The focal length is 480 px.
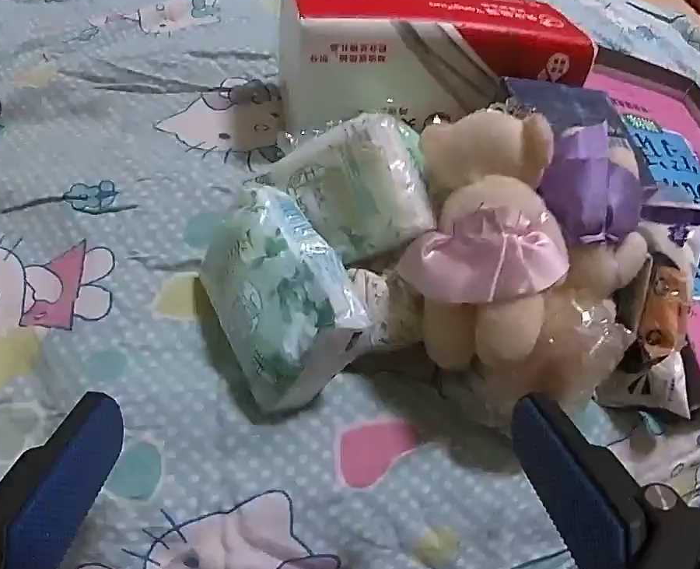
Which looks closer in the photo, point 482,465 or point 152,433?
point 152,433

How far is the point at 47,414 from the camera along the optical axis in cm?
16.5

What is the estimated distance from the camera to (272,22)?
0.338 metres

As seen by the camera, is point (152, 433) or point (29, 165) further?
point (29, 165)

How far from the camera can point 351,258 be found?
19.9cm

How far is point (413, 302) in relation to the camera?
18.8cm

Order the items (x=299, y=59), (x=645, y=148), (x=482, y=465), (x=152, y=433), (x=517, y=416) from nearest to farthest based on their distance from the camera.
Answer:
(x=517, y=416)
(x=152, y=433)
(x=482, y=465)
(x=299, y=59)
(x=645, y=148)

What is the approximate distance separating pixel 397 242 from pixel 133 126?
0.587 ft

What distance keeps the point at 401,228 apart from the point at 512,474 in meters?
0.116

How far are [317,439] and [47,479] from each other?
0.397 ft

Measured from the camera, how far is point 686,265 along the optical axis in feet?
0.604

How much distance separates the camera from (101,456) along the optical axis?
0.314 ft

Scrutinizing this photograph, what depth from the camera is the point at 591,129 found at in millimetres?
176

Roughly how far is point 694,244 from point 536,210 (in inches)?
3.83

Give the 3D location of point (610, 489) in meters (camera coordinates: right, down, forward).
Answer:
(0.049, 0.038, 0.073)

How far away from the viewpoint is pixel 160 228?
8.47 inches

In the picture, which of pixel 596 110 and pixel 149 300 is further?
pixel 596 110

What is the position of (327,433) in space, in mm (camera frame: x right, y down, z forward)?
(-8, 59, 183)

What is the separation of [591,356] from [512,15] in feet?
0.638

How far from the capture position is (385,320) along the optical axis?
0.186 metres

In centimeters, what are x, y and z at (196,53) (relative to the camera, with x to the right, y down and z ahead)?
(-10.6, -16.1, 29.4)

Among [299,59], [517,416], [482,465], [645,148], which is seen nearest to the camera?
[517,416]

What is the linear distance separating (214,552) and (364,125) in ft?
0.588
